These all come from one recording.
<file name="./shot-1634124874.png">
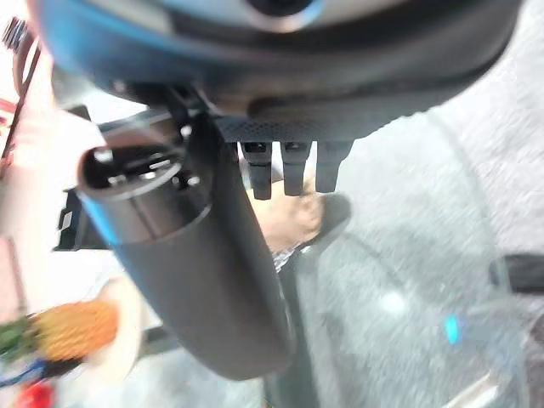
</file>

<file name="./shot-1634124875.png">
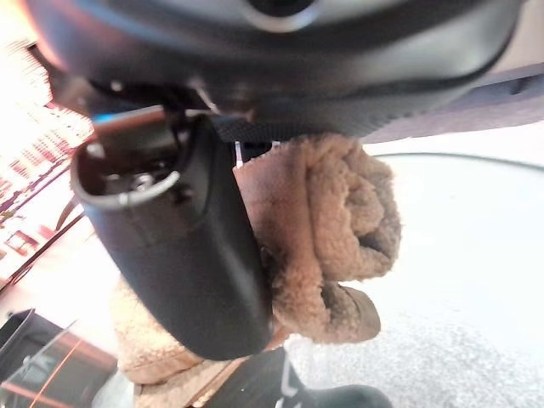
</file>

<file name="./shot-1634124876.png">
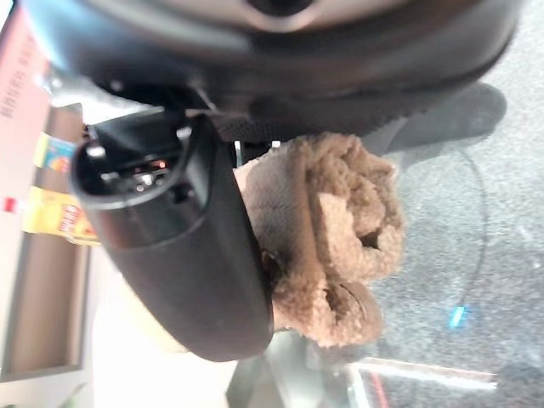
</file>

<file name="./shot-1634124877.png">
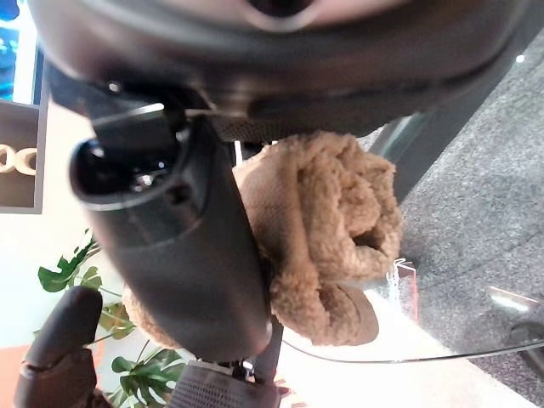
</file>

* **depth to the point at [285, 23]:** 4.1 centimeters
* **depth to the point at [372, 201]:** 7.1 centimeters
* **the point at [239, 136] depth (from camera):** 7.3 centimeters
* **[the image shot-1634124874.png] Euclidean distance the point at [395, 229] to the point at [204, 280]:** 60.0 centimeters
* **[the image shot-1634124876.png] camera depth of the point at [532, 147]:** 42.5 centimeters
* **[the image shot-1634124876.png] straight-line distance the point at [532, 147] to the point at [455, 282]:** 26.0 centimeters
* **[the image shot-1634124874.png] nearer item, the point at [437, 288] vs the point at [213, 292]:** The point at [213, 292]
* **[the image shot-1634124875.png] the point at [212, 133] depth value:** 6.1 centimeters
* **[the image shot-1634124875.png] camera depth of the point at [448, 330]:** 39.4 centimeters
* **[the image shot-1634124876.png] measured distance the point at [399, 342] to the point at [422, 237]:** 21.0 centimeters
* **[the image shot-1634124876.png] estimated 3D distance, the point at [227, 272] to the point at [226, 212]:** 1.6 centimeters
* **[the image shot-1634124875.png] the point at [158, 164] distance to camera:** 5.7 centimeters
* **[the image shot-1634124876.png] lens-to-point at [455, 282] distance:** 46.4 centimeters
